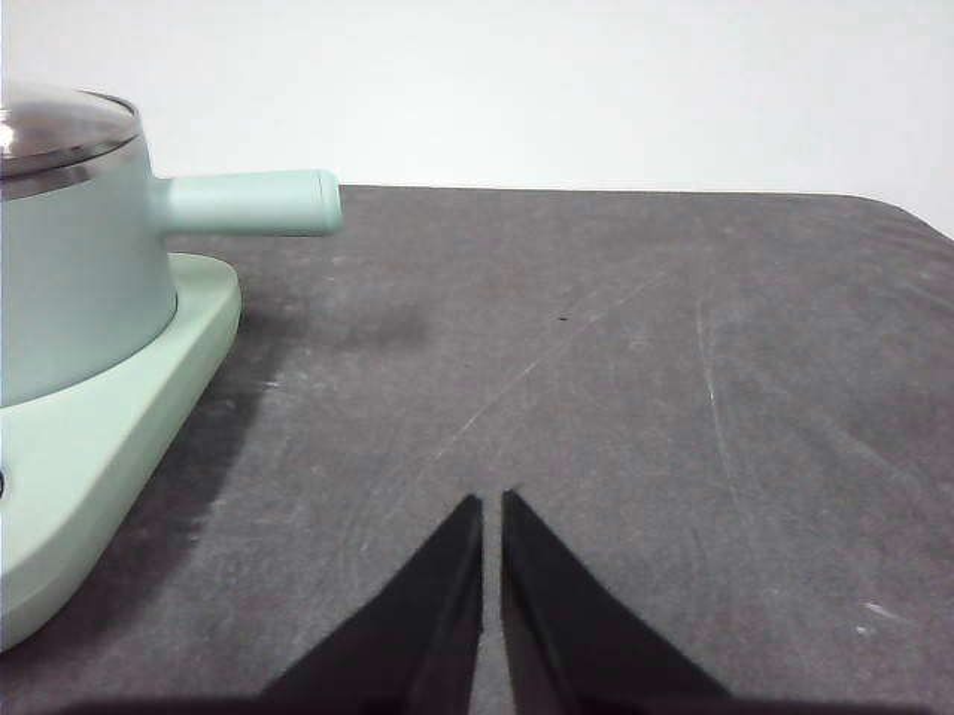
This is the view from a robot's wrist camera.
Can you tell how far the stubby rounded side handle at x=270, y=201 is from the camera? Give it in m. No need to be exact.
0.31 metres
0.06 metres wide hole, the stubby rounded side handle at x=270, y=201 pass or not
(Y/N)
Y
